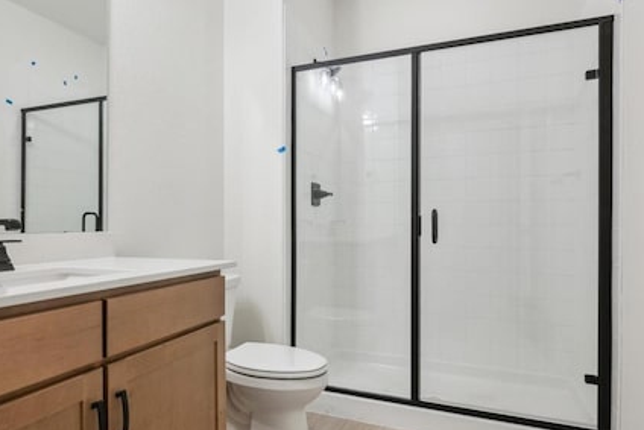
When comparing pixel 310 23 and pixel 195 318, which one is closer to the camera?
pixel 195 318

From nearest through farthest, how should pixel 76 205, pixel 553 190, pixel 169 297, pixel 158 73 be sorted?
pixel 169 297
pixel 76 205
pixel 158 73
pixel 553 190

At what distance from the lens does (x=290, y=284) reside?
243 centimetres

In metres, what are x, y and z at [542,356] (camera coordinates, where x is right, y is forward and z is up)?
(1.09, 2.37, -0.71)

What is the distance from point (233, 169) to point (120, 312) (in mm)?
1497

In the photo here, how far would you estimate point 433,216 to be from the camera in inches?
93.3

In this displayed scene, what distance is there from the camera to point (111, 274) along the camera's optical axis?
3.79 feet

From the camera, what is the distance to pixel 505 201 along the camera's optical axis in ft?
7.94

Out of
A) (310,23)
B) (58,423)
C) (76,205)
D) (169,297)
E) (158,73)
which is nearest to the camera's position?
(58,423)

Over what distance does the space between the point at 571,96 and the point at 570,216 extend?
1.80ft

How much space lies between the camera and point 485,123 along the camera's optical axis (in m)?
2.48

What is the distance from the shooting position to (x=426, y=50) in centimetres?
232

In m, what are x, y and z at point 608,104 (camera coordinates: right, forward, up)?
(1.16, 2.00, 0.45)

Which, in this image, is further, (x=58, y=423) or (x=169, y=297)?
(x=169, y=297)

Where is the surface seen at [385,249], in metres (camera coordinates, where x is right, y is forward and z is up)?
(0.34, 2.59, -0.20)

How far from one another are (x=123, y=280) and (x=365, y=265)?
1811 mm

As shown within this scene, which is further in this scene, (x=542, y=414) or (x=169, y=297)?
(x=542, y=414)

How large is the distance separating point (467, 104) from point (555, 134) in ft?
1.44

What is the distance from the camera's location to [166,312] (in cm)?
114

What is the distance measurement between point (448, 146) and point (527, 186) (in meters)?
0.43

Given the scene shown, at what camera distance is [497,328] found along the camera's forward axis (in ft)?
8.21

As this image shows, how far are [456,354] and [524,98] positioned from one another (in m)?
1.36

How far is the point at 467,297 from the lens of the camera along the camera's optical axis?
8.26 ft
